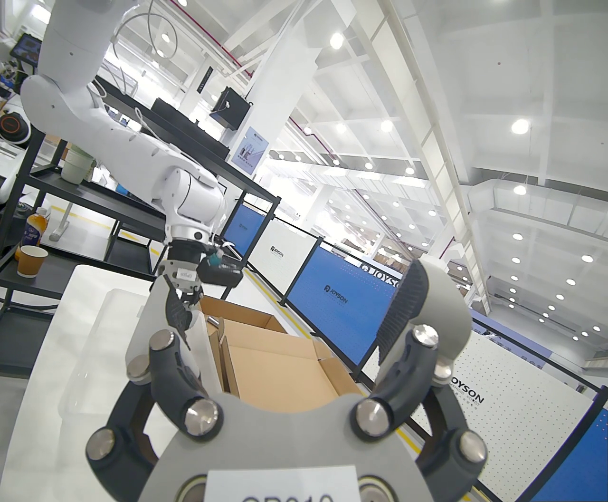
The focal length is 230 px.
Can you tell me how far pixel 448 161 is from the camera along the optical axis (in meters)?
3.751

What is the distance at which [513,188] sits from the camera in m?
3.870

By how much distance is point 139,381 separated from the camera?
0.072 metres

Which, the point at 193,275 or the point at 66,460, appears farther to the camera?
the point at 193,275

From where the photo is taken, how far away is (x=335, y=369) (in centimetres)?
57.4

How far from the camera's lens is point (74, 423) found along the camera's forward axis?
0.265 meters

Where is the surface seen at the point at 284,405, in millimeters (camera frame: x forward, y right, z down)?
(387, -27, 270)

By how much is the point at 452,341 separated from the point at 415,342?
0.052ft

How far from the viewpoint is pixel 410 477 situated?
0.158 ft

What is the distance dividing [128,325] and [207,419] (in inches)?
21.38

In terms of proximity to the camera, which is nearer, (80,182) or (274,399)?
(274,399)

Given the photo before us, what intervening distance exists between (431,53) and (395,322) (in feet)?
13.734

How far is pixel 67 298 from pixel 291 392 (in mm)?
487

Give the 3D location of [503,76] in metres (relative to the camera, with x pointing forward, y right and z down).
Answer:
(2.599, 2.578, -2.169)

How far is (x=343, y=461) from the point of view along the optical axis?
51 millimetres

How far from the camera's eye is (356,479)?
47 millimetres

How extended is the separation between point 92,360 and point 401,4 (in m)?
4.021

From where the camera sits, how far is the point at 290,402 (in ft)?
1.325

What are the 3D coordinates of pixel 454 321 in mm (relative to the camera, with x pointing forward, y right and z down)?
(76, 53, 25)

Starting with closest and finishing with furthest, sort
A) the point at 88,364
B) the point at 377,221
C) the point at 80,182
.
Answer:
the point at 88,364 → the point at 80,182 → the point at 377,221

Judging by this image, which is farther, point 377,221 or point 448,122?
point 377,221

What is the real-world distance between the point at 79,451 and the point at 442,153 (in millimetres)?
4710

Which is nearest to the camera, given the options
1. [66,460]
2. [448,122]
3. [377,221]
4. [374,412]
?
[374,412]
